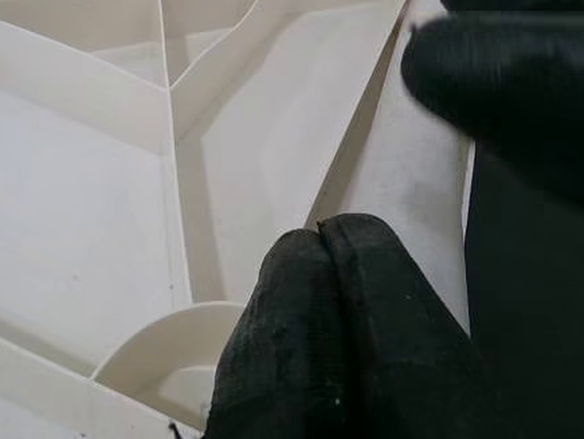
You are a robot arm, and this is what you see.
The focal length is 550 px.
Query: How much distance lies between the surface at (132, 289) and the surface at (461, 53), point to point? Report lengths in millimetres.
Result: 113 mm.
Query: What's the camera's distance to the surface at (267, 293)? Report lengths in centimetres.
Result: 7.4 cm.
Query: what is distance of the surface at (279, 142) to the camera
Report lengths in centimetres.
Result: 20.4 cm.
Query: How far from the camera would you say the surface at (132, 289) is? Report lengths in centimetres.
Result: 15.6 cm.
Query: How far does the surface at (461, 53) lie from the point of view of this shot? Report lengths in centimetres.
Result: 7.8 cm.
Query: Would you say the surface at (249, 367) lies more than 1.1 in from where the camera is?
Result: Yes.
